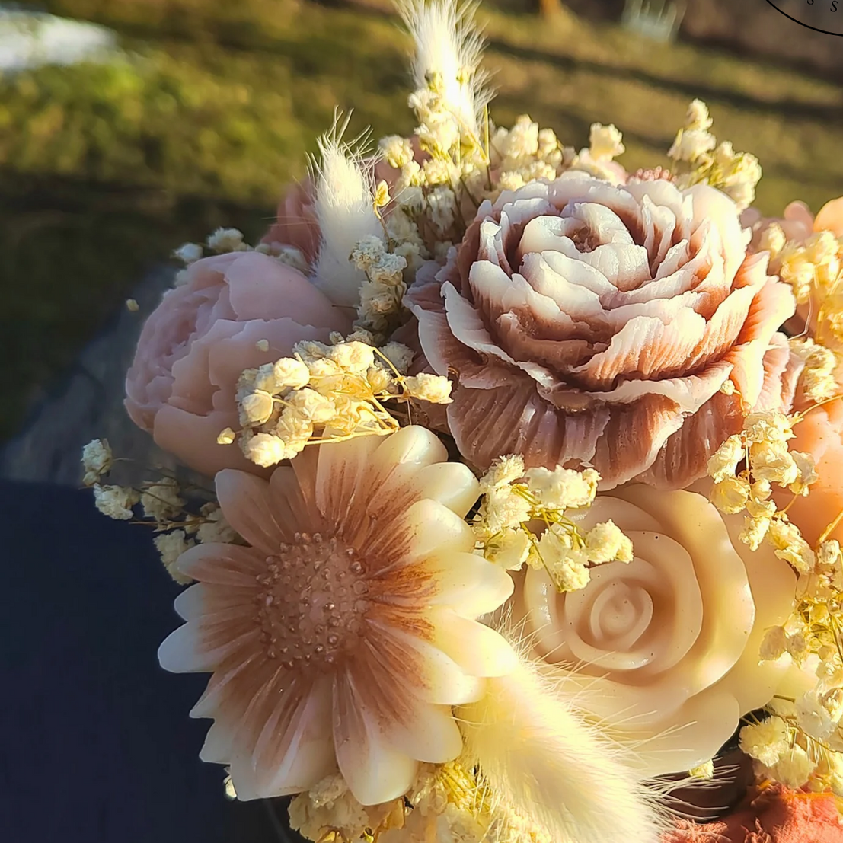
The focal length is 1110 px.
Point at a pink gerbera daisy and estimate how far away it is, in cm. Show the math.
Location: (340, 618)
Opposite edges: (275, 794), (413, 427)
Span in pixels = √((413 - 275)² + (794 - 427)²) = 392 px
Actual span ≈ 6.3 cm
Depth = focal length × actual span / span in pixels = 1110 × 6.3 / 392 = 17.8 cm
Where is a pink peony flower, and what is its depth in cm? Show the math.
Location: (601, 326)
Opposite edges: (419, 332), (790, 314)
Span in pixels = √((790 - 419)² + (332 - 314)²) = 371 px
Actual span ≈ 6.0 cm
Depth = focal length × actual span / span in pixels = 1110 × 6.0 / 371 = 18.0 cm
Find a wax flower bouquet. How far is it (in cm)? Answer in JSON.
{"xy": [562, 544], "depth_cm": 17.1}
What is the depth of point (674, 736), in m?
0.179
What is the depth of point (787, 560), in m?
0.187
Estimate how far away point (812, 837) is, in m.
0.213
